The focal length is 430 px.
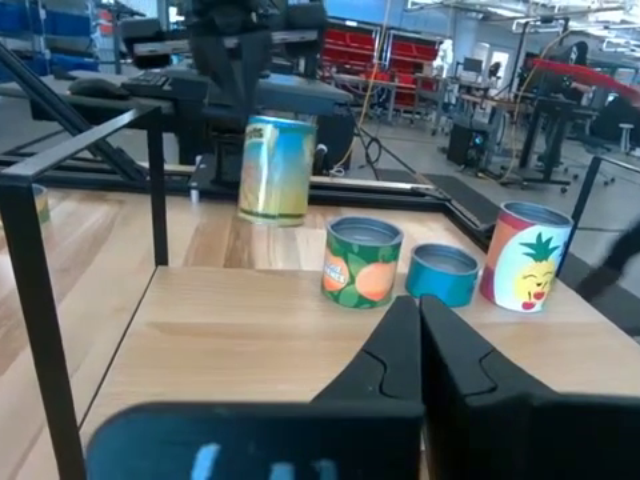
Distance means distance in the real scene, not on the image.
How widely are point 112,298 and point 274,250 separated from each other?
0.187 m

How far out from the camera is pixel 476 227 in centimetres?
63.4

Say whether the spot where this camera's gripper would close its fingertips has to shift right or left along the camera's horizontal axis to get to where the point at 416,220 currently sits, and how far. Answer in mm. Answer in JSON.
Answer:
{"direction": "right", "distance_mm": 133}

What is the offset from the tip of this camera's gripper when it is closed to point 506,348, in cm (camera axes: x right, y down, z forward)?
(11.9, 6.4, 20.9)

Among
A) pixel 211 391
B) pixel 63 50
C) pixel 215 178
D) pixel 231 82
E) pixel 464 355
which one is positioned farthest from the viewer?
pixel 63 50

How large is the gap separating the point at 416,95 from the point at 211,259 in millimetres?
4010

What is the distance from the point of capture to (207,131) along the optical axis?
670mm

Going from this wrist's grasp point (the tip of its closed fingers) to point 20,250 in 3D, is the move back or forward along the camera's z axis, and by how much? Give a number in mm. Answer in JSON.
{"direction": "forward", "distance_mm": 59}

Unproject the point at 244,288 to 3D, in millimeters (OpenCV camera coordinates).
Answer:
(-61, 40, 368)

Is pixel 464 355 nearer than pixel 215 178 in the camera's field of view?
Yes

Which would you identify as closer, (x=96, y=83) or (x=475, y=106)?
(x=96, y=83)

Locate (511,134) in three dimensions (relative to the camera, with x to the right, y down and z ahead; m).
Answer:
(1.711, -0.950, 3.700)

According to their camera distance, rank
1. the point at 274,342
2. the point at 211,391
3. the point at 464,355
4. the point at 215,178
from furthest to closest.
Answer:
the point at 215,178, the point at 274,342, the point at 211,391, the point at 464,355

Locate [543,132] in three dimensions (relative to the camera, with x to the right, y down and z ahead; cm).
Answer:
(200.4, -96.6, 367.9)

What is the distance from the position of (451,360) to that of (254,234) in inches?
20.51

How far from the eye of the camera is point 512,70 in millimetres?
3848

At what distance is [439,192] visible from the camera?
2.577 ft

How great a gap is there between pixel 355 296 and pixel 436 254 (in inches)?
4.06

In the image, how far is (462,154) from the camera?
3.773 m

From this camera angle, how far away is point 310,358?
292 mm

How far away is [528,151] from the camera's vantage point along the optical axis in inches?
141.99

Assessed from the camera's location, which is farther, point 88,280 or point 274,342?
point 88,280

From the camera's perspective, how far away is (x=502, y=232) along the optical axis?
0.361 metres

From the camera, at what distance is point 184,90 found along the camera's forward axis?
1.054 meters

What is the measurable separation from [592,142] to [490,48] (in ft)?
4.244

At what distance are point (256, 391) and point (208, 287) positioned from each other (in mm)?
126

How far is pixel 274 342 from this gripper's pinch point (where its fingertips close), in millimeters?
212
